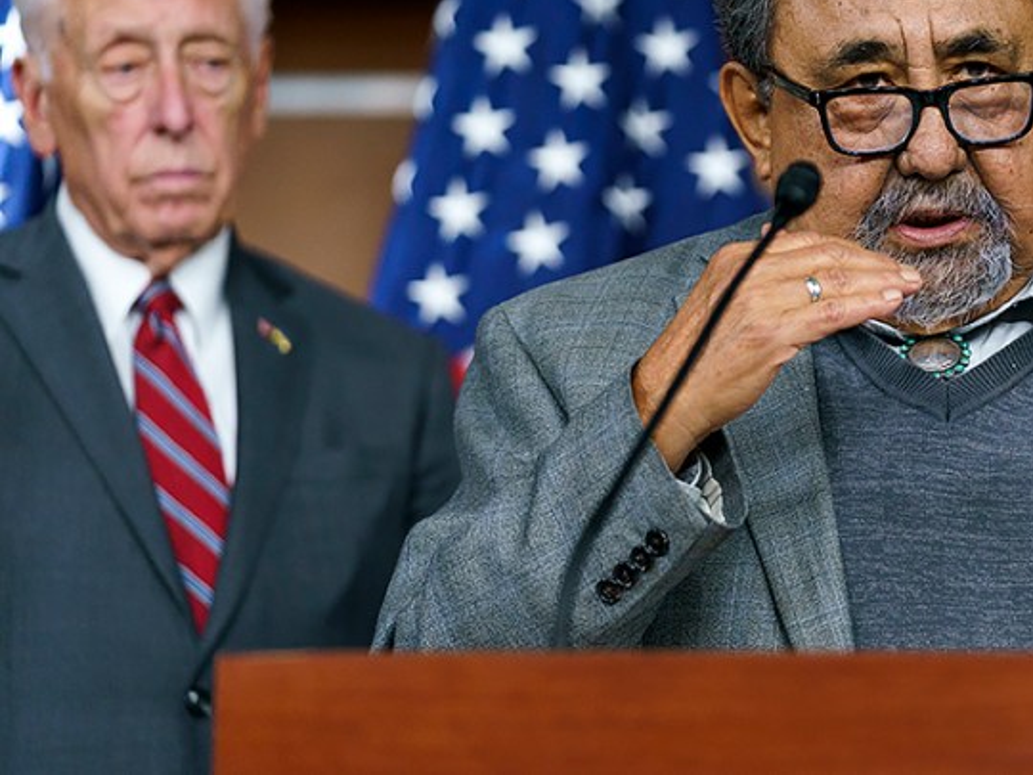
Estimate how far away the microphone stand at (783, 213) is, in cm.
426.4
